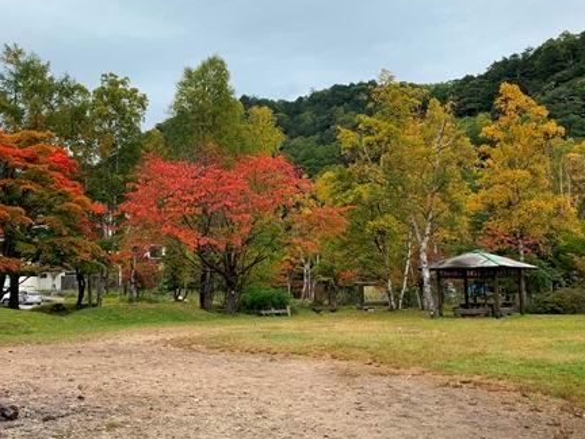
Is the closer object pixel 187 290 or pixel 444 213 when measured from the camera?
pixel 444 213

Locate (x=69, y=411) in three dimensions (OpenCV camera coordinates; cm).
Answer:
(-228, 196, 648)

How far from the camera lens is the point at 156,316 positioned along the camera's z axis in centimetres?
2169

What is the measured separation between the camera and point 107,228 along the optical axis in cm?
2754

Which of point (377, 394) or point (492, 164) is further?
point (492, 164)

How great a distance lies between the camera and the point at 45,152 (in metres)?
21.9

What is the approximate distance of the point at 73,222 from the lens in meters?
22.6

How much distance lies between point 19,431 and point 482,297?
26.0 meters

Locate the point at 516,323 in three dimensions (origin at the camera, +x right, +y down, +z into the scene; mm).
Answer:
(6687, 3093, 19836)

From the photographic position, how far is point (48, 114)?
26.4 meters

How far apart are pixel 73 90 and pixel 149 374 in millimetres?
20428

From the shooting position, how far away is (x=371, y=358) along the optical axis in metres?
11.1

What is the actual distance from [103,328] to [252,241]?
26.5ft

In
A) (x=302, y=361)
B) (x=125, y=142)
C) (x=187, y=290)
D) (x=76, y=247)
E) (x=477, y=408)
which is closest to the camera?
(x=477, y=408)

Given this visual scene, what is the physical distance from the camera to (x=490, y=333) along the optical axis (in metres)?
16.0

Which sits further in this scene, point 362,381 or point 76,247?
point 76,247

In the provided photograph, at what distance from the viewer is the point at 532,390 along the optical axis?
805 centimetres

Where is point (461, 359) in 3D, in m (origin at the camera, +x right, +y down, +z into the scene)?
(2.77, 2.31, 10.90)

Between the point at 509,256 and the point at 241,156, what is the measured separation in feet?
42.9

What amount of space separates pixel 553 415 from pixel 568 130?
174ft

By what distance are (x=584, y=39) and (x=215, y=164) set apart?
216 feet

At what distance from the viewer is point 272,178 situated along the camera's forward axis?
24.4 m

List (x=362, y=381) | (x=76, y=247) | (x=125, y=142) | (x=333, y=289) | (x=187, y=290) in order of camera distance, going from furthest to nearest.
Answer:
(x=187, y=290) > (x=333, y=289) > (x=125, y=142) > (x=76, y=247) > (x=362, y=381)
